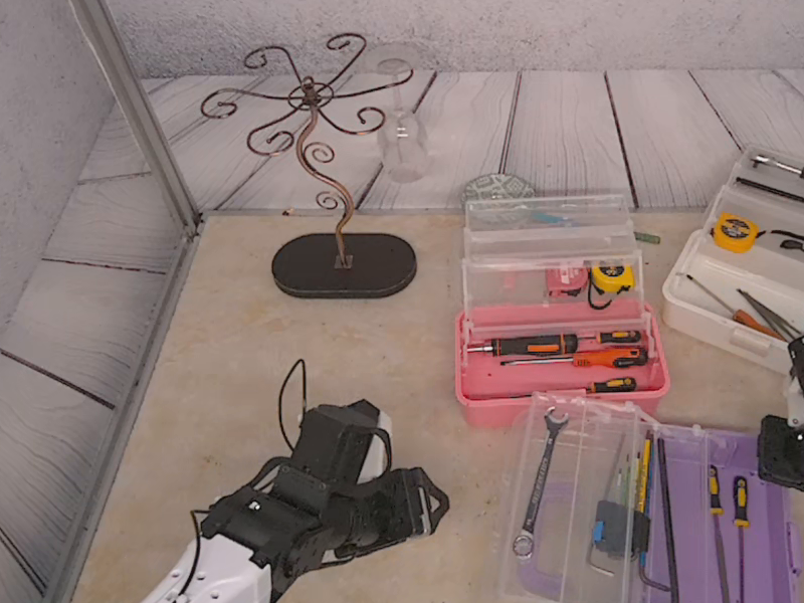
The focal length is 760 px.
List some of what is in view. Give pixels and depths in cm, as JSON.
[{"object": "pink toolbox with clear lid", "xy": [553, 302], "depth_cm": 102.9}, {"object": "yellow tape measure pink box", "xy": [623, 278], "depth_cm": 102.8}, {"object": "brown metal jewelry stand", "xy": [336, 265], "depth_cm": 114.4}, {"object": "yellow tape measure", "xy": [735, 233], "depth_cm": 107.6}, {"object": "white open toolbox", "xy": [792, 247], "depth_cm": 109.2}, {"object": "pliers in white box", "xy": [787, 331], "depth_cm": 107.4}]
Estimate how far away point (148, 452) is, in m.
0.968
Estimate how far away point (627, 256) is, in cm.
104.3
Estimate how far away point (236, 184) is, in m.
1.225
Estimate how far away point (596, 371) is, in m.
1.040
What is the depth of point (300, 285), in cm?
112.3
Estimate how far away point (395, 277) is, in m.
1.132
